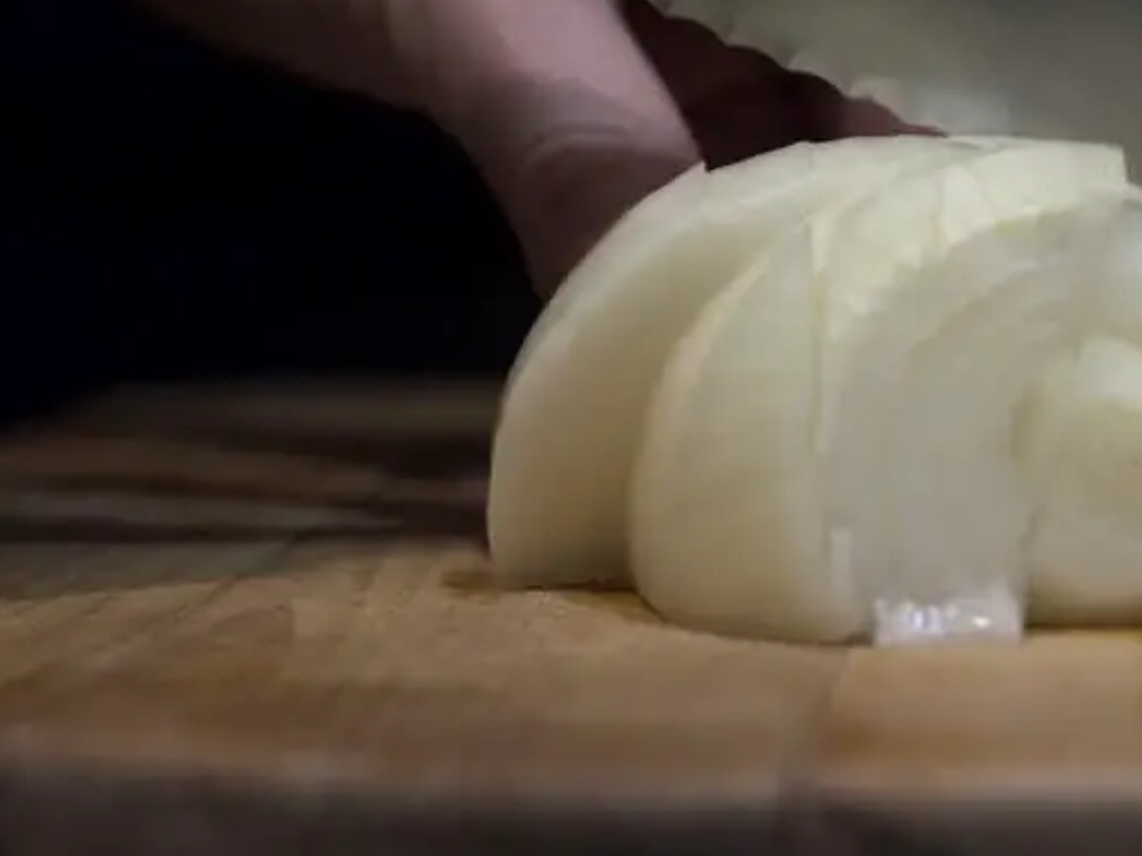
The peeled onion @ (988, 403) sits 352 mm from the camera.
Comparing how far pixel (450, 61) and pixel (908, 465) are from the camera, the nearer is pixel (908, 465).
From where the picture was taken, the onion slice @ (638, 343) is about 361 mm away.
Pixel (450, 61) and the onion slice @ (638, 343) sit about 82 mm from each other.
Straight-line distance, pixel (1138, 548) to the peeled onion @ (988, 403): 17 mm.
Comparing pixel (170, 289) with pixel (1138, 548), the object at greater depth is pixel (170, 289).
